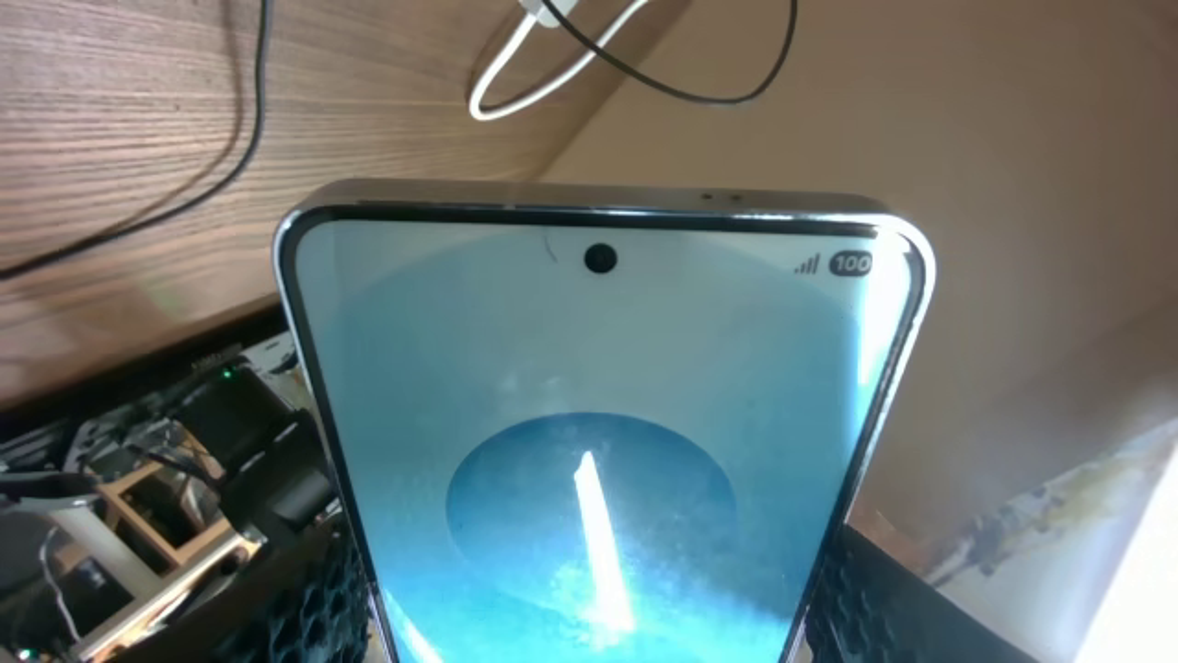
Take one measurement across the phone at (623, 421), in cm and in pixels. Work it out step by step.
Physical size ≈ 6.9 cm
Edges: (323, 421), (882, 421)
Size in pixels = 882 - 323 = 559 px
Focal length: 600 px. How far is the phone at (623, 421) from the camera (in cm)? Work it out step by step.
Distance = focal length * physical size / size in pixels = 600 * 6.9 / 559 = 7.4 cm
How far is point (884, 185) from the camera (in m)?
0.726
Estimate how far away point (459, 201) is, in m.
0.061
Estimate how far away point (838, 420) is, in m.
0.072
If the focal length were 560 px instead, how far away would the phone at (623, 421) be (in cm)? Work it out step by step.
Distance = focal length * physical size / size in pixels = 560 * 6.9 / 559 = 6.9 cm
